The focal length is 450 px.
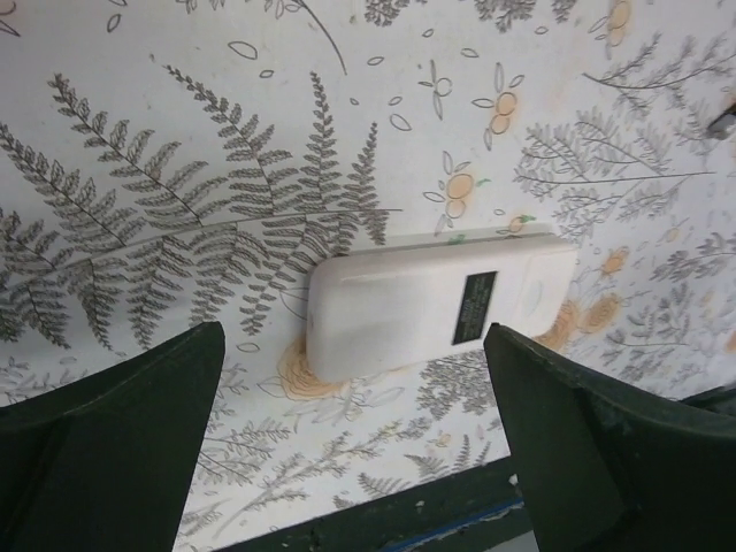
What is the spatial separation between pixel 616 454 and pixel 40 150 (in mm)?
155

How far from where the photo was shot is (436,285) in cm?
18.5

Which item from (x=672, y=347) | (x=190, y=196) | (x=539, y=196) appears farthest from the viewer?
(x=672, y=347)

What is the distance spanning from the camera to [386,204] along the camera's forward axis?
17.8 cm

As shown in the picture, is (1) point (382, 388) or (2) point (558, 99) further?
(1) point (382, 388)

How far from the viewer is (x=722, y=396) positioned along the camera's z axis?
44.8 centimetres

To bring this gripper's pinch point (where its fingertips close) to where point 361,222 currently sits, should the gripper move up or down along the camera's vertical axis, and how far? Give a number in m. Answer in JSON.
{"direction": "up", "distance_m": 0.041}

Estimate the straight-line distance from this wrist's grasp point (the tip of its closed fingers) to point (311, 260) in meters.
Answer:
0.04

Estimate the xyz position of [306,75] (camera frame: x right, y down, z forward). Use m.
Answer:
(-0.017, -0.065, 0.143)

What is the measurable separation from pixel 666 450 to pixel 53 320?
16.6 centimetres

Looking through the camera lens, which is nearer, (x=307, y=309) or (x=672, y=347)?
(x=307, y=309)

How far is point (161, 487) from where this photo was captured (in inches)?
4.10

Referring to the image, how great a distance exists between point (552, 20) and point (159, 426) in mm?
191

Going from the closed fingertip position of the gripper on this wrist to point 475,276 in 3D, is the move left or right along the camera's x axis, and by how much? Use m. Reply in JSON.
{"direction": "right", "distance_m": 0.051}

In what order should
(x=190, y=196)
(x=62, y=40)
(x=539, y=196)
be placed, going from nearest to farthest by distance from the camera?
(x=62, y=40) < (x=190, y=196) < (x=539, y=196)

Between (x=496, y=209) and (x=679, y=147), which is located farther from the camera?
(x=679, y=147)

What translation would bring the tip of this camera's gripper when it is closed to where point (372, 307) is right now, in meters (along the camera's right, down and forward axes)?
(0.006, -0.007, 0.027)

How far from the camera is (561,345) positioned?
280 millimetres

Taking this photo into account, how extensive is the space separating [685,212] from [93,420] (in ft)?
1.03

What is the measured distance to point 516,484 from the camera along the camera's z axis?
0.35 meters

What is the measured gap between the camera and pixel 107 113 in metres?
0.13

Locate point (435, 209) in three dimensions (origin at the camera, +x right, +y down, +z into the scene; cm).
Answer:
(3.2, -2.9, 18.9)

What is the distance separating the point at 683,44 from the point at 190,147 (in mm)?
221

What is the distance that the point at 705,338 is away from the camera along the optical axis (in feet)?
1.21

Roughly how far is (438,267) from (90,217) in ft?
0.41

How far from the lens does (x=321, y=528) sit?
0.27 m

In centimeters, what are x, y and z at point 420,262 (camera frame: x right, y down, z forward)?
(2.4, -0.7, 17.7)
